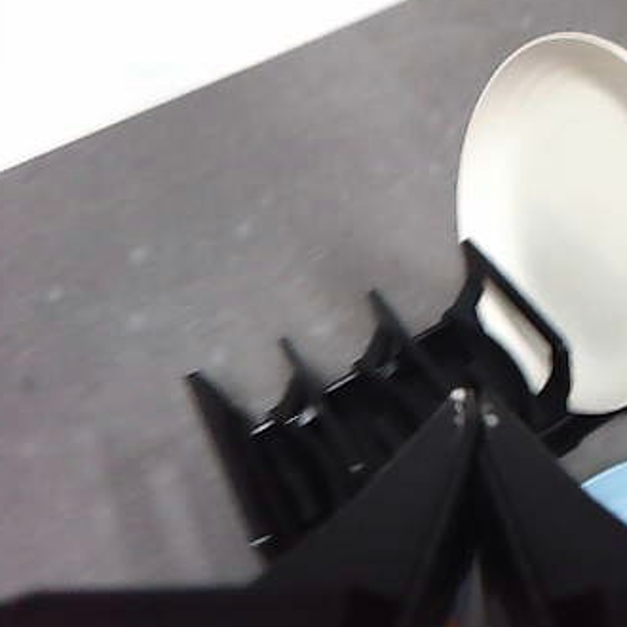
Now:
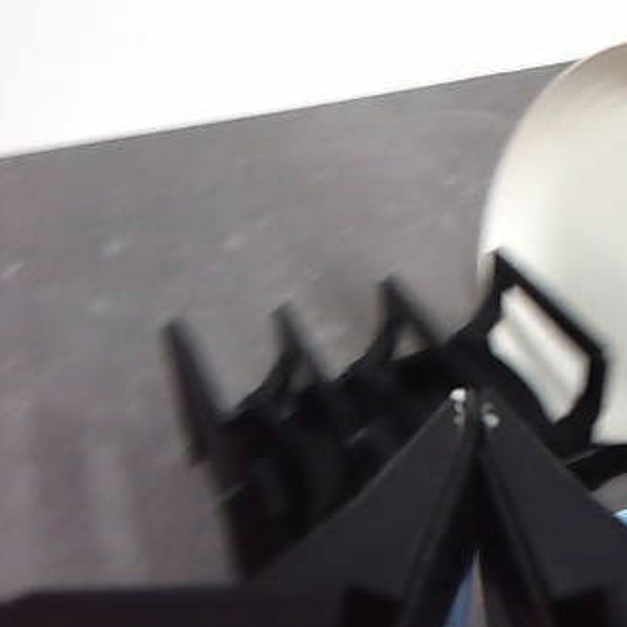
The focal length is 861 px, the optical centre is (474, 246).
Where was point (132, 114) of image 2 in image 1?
[123, 101]
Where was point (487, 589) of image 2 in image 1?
on the gripper
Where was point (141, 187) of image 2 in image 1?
[148, 181]
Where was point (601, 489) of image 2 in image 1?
[578, 446]
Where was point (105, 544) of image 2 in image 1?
[183, 554]
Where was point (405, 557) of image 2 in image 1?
on the gripper
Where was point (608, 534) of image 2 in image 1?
on the gripper
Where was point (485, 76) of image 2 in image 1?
out of view
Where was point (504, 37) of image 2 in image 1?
out of view
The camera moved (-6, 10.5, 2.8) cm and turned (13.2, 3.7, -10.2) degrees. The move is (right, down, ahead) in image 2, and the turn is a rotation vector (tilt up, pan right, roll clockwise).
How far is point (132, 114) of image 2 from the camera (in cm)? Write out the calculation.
Same point in image 1: (123, 101)
Lens distortion: small
Without the rotation = (123, 101) rotated by (-13.2, -3.7, 10.2) degrees = (79, 233)
Shift in y = 233 - 114 = 119 px
Pixels from centre = 233 - 246 = -13 px
Depth = (focal length * move down - pixels from centre * move ahead) / shift = (861 * 10.5 - (-13) * 2.8) / 119 = (9040.5 - (-36.4)) / 119 = 9076.9 / 119 = 76.3 cm
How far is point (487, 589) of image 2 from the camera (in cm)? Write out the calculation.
Same point in image 1: it moves with the camera, so can't triangulate
Depth by eye ≈ 11.3 cm
